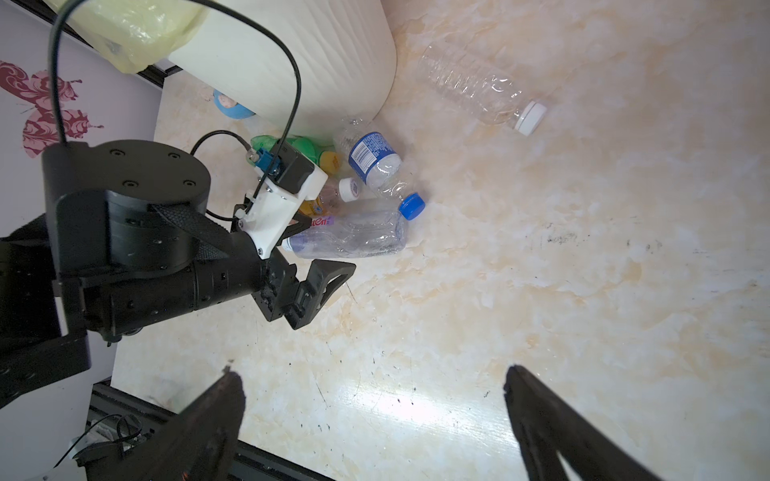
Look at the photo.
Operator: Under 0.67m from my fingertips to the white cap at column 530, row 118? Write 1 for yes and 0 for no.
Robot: 1
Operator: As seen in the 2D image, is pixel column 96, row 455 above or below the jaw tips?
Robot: below
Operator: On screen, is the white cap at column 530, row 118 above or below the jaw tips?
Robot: above
